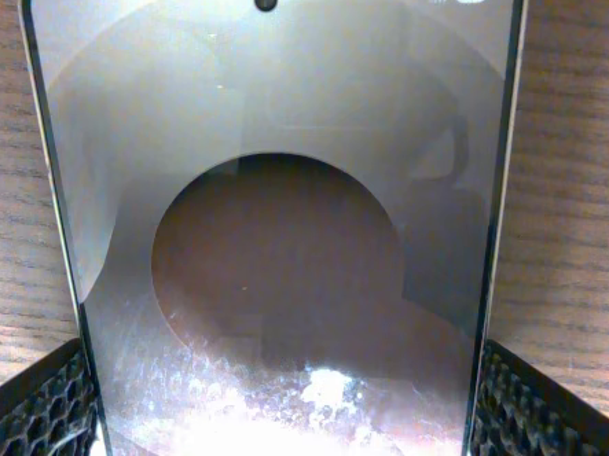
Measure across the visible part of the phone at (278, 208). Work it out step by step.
True span ≈ 7.7 cm
Endpoints: (57, 208), (501, 208)
Span in the image = 501 − 57 = 444 px
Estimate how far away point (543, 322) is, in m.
0.09
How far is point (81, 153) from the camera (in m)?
0.07
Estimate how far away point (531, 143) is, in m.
0.08
